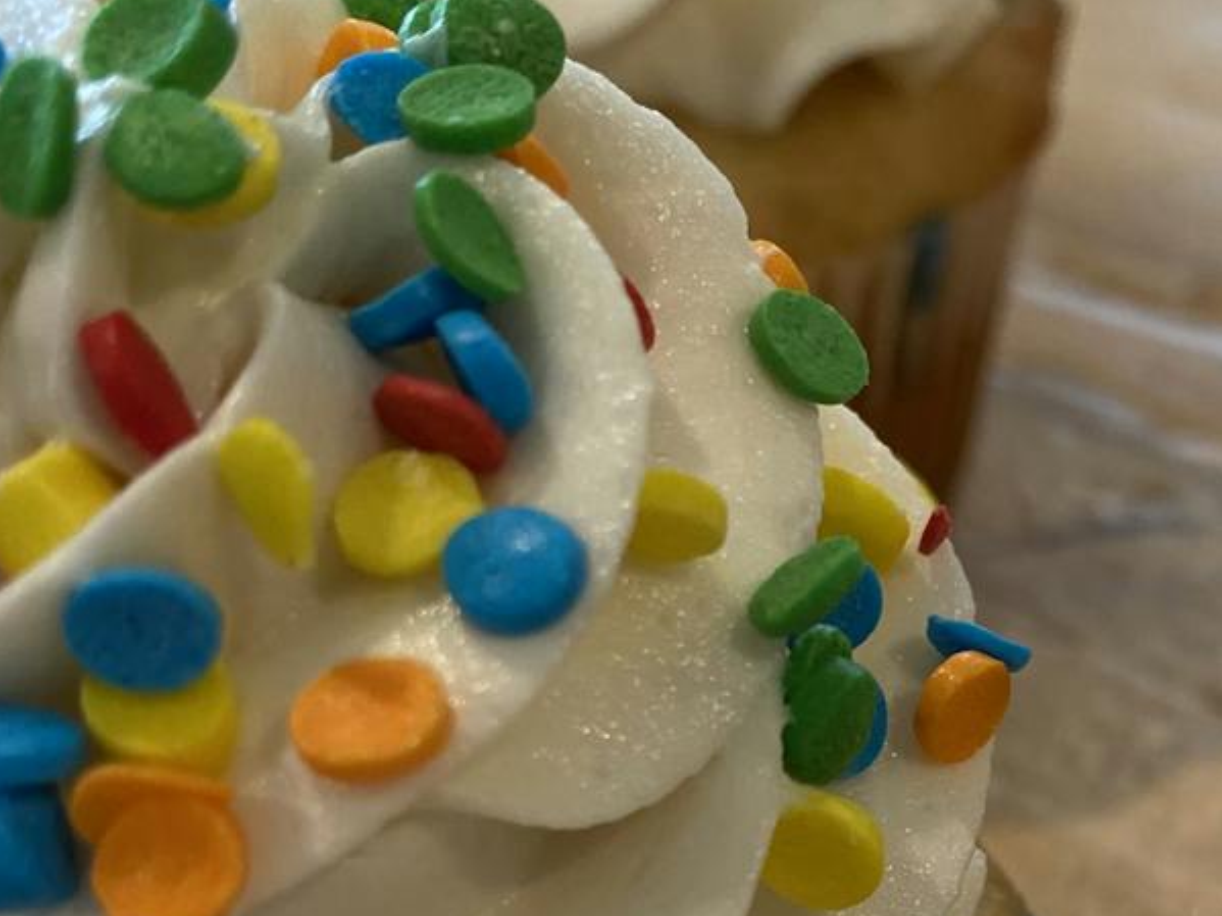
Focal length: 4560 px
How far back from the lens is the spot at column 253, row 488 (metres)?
About 0.238 m.
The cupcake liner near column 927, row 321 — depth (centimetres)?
35.8 cm from the camera.
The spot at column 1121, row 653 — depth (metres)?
The spot at column 1121, row 653 sits about 0.355 m away.
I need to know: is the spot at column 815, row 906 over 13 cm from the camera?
Yes.
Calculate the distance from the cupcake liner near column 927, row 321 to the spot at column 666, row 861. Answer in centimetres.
approx 12.1 cm
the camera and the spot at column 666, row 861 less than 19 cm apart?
No.
